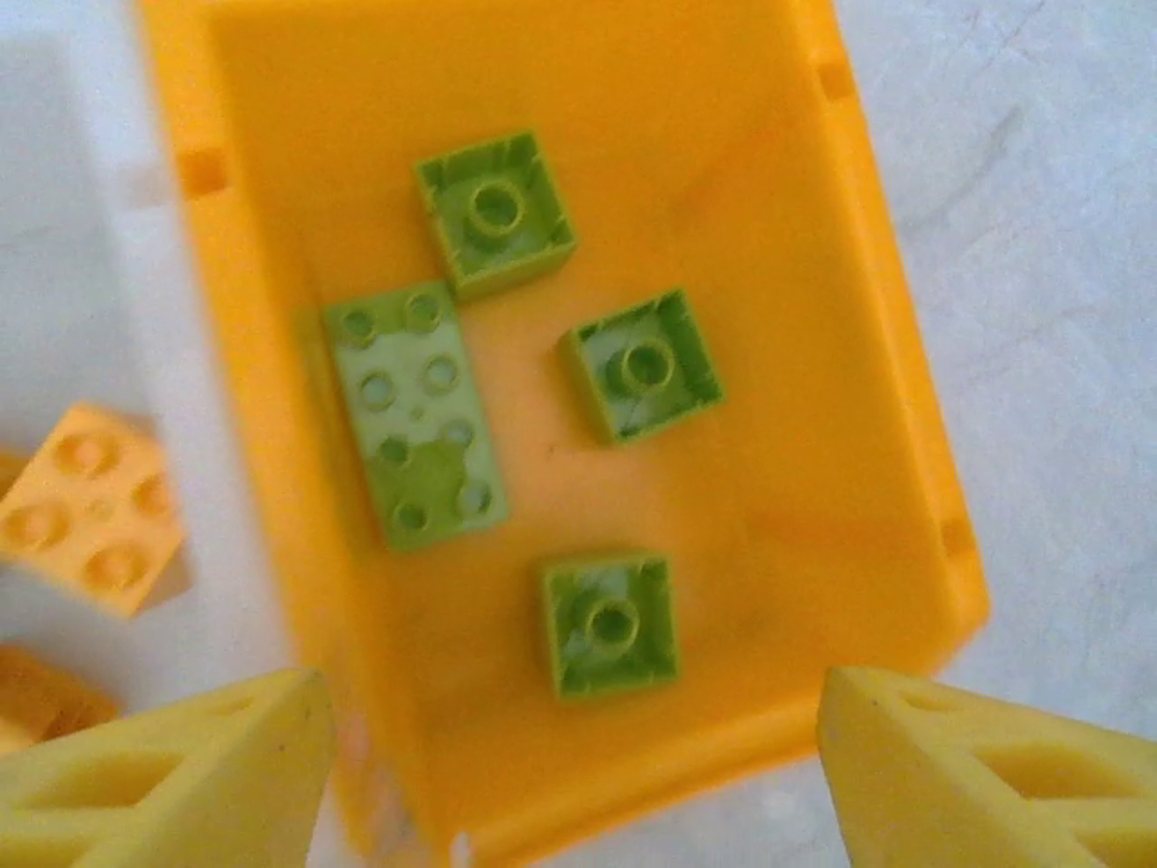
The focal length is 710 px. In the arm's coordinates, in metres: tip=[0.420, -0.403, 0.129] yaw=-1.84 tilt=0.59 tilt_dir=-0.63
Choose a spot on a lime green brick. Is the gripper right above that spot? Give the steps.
Lime green brick: pixel (640, 369)
Going straight down, the gripper lands at: (485, 603)
Error right in the picture ~ 0.037 m
Error up in the picture ~ 0.060 m
Picture right, in the arm's axes = (cos(yaw), sin(yaw)) = (cos(-1.84), sin(-1.84)) = (-0.266, -0.964)
Picture up, in the arm's axes = (-sin(yaw), cos(yaw)) = (0.964, -0.266)
Move = error right * picture right + error up * picture up = 0.037 * (-0.266, -0.964) + 0.060 * (0.964, -0.266) = (0.048, -0.052) m
Target = tip + move = (0.420, -0.403) + (0.048, -0.052) = (0.468, -0.455) m
Distance to move = sqrt(0.048**2 + (-0.052)**2) = 0.071 m
Lined up (within 0.02 m)? 0.071 >= 0.02, so no
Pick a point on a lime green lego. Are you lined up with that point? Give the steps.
Lime green lego: pixel (400, 353)
Going straight down, the gripper lands at: (485, 603)
Error right in the picture ~ -0.023 m
Error up in the picture ~ 0.063 m
Picture right, in the arm's axes = (cos(yaw), sin(yaw)) = (cos(-1.84), sin(-1.84)) = (-0.266, -0.964)
Picture up, in the arm's axes = (-sin(yaw), cos(yaw)) = (0.964, -0.266)
Move = error right * picture right + error up * picture up = -0.023 * (-0.266, -0.964) + 0.063 * (0.964, -0.266) = (0.067, 0.005) m
Target = tip + move = (0.420, -0.403) + (0.067, 0.005) = (0.487, -0.398) m
Distance to move = sqrt(0.067**2 + 0.005**2) = 0.067 m
Lined up (within 0.02 m)? 0.067 >= 0.02, so no
